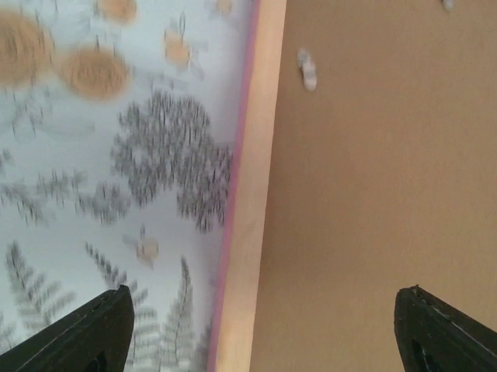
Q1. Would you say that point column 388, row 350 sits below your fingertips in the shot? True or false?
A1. True.

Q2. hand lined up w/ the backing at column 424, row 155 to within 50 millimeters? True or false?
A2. False.

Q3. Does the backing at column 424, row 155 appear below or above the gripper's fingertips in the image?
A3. Above.

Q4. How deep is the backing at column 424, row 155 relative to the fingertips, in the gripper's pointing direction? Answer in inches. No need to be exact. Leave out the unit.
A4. 5

